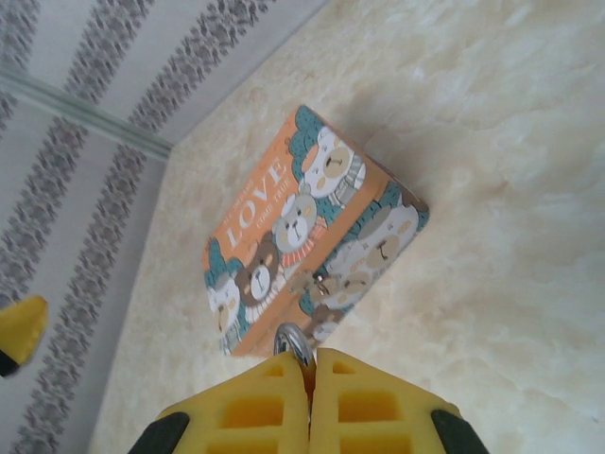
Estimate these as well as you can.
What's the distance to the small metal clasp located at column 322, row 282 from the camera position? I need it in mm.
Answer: 254mm
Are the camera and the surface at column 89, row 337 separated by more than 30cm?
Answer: yes
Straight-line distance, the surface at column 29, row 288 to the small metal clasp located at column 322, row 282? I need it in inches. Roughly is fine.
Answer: 28in
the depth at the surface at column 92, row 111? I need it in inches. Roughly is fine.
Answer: 32in
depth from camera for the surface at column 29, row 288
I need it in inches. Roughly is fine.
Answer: 28in
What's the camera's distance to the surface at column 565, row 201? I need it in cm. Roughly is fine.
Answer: 20cm
